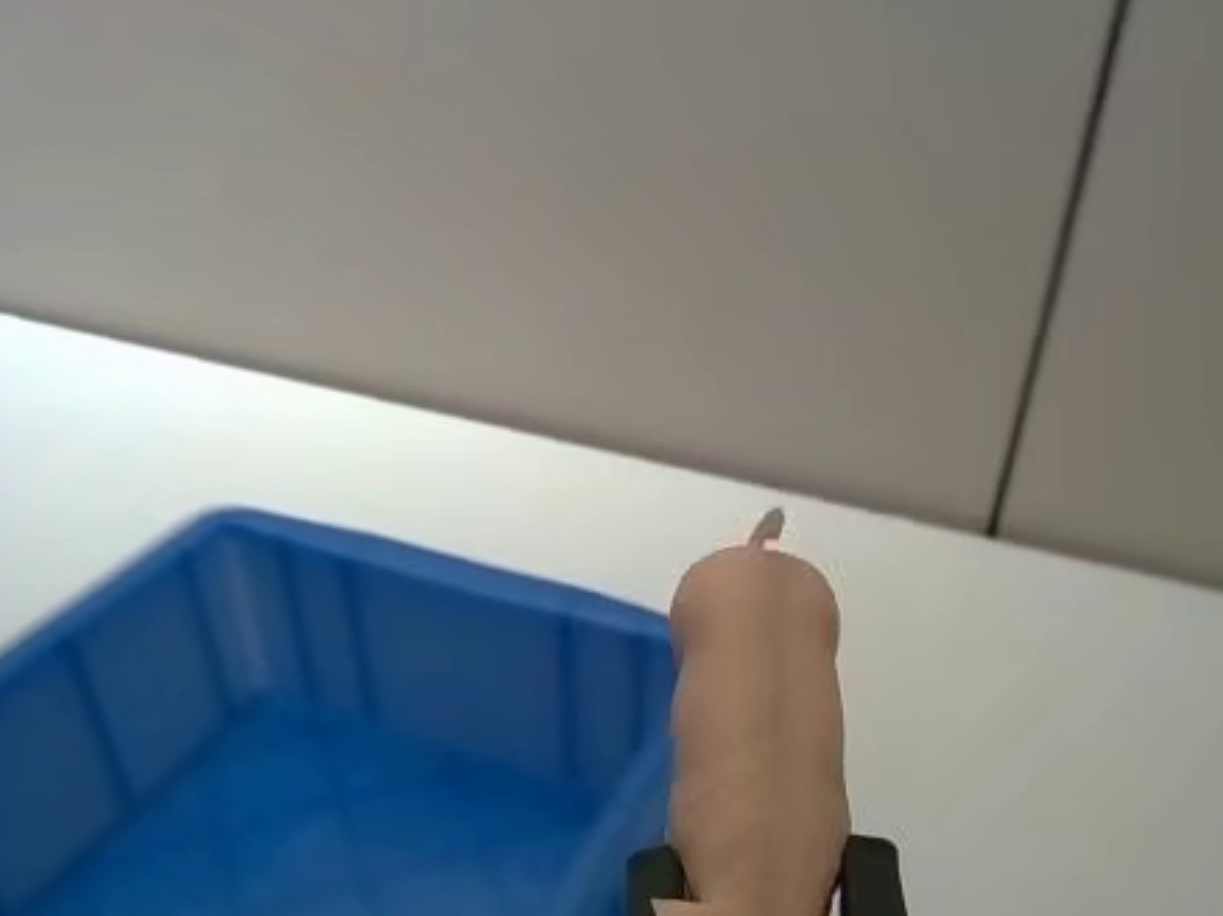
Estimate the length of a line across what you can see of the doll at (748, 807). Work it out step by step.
Real span ≈ 2.7 cm
Endpoints: (670, 815), (848, 798)
Apparent span = √((848 - 670)² + (815 - 798)²) = 179 px
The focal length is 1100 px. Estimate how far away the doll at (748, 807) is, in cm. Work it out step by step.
Distance from the camera = focal length · real span / apparent span = 1100 · 2.7 / 179 = 16.6 cm
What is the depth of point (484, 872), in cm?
32.6
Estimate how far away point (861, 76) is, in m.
0.431
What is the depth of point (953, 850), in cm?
35.1
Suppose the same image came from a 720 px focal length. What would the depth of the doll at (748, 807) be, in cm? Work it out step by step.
Distance from the camera = focal length · real span / apparent span = 720 · 2.7 / 179 = 10.9 cm
